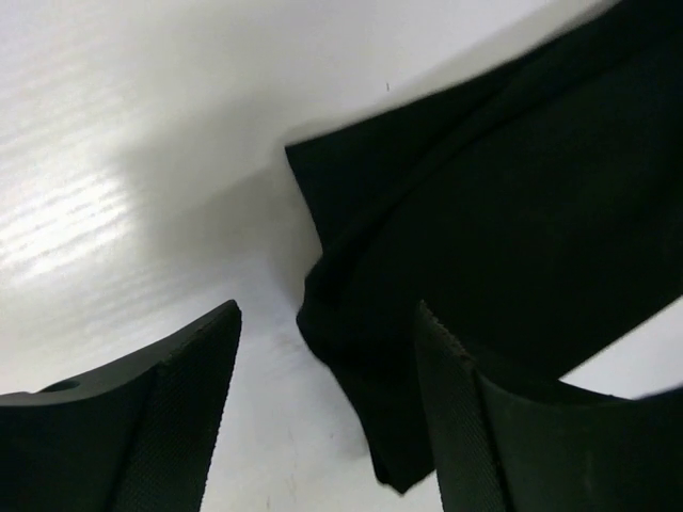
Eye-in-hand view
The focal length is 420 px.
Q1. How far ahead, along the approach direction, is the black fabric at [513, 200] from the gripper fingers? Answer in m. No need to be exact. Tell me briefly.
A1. Close to 0.07 metres.

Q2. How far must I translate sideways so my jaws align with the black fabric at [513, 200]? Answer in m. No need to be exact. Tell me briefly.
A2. Close to 0.09 metres right.

